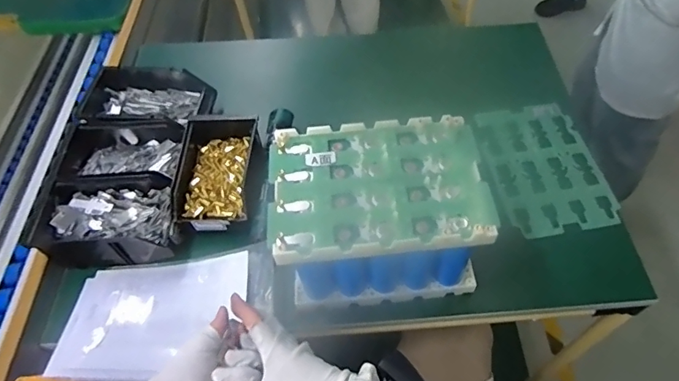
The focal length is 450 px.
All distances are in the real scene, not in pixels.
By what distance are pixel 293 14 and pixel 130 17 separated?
4.097 feet

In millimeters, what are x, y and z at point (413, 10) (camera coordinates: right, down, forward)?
(335, -802, 2013)

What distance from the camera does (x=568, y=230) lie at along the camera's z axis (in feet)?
2.031

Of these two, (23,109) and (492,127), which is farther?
(23,109)

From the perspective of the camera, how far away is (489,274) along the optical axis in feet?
2.025

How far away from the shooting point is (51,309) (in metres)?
0.612

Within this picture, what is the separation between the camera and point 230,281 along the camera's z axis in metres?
0.613

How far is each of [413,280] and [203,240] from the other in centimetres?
30.1

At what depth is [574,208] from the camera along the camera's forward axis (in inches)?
25.18

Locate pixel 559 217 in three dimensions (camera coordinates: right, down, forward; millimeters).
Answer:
(323, 40, 634)

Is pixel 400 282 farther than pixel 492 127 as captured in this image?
No

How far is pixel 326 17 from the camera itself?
184.2cm

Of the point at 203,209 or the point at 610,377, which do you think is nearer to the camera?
the point at 203,209

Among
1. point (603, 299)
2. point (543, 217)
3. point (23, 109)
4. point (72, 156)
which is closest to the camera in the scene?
point (603, 299)

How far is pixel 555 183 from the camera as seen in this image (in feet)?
2.202

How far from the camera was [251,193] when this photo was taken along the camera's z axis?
63.9 centimetres

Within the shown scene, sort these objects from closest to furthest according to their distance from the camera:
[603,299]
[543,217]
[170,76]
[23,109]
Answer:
[603,299] < [543,217] < [170,76] < [23,109]

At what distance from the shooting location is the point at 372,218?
1.623 feet

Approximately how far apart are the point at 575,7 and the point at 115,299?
2204 millimetres

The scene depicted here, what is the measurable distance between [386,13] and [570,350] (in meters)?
1.713

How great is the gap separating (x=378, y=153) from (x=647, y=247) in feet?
4.854

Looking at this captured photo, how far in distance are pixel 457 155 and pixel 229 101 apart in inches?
23.26

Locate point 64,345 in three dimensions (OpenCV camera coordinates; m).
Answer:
(-0.325, 0.185, 0.559)
